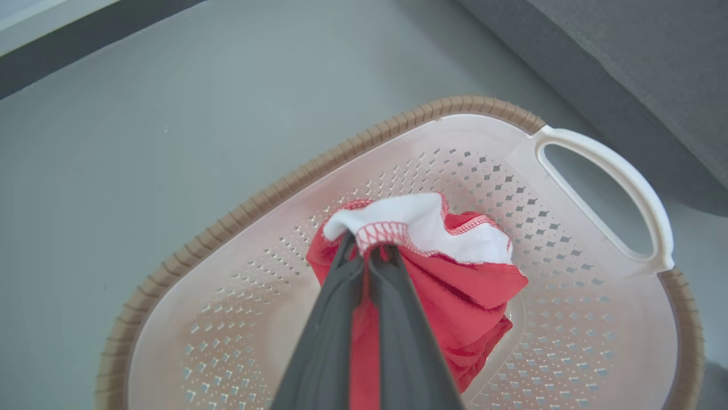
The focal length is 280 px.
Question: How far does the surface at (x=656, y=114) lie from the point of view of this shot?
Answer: Around 23.9 cm.

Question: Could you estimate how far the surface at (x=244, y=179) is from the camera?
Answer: I'd say 29.7 cm.

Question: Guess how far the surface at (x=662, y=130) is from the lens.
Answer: About 24.2 cm.

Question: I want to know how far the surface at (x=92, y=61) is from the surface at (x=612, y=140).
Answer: About 60.9 cm apart.

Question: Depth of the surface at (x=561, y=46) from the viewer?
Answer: 27.1 cm from the camera.

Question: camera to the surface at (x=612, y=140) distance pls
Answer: The camera is 29.4 cm from the surface at (x=612, y=140).

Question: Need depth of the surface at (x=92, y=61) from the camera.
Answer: The depth is 30.5 cm.

